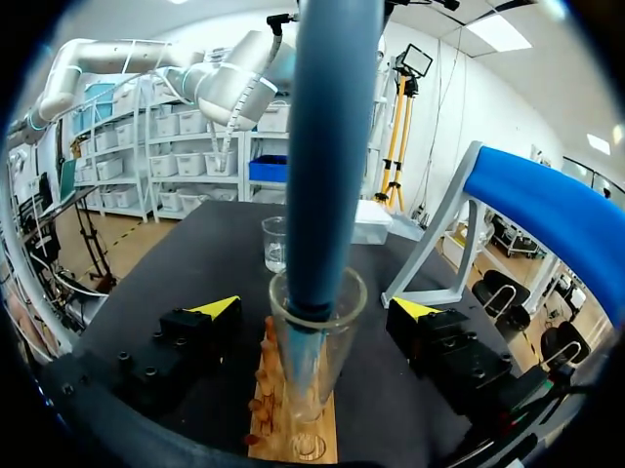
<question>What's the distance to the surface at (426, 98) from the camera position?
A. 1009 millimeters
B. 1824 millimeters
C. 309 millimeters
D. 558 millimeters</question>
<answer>B</answer>
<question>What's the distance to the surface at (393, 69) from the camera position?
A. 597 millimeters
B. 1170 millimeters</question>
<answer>B</answer>
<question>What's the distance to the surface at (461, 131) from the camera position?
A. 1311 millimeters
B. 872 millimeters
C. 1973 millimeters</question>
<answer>C</answer>
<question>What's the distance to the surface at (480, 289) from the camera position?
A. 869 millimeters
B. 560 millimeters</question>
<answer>A</answer>
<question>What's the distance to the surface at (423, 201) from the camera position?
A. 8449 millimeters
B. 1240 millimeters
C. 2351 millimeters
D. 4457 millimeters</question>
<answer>C</answer>
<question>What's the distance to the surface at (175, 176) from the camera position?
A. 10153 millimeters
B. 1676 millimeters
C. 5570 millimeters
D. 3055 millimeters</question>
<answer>B</answer>
